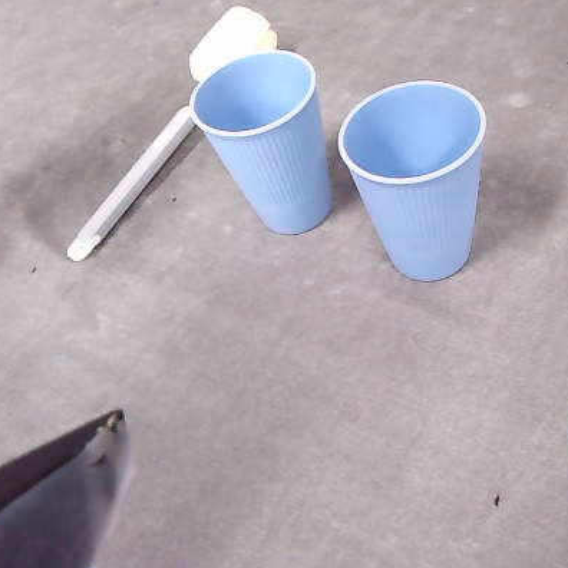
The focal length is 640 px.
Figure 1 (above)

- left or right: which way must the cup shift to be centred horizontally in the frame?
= left
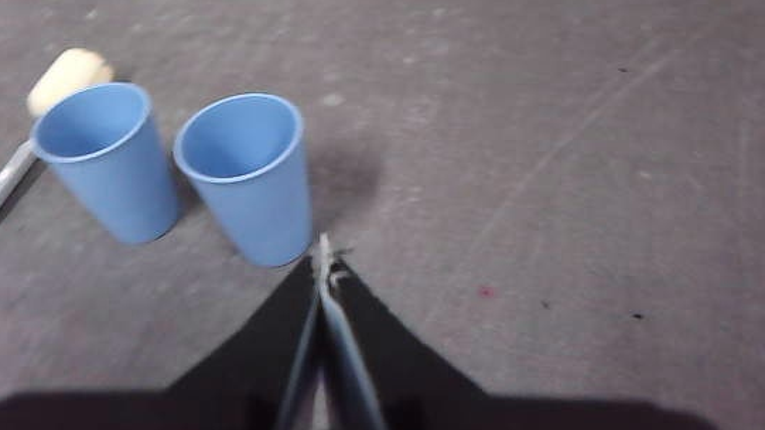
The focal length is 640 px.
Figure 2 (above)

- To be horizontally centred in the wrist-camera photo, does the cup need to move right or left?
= right
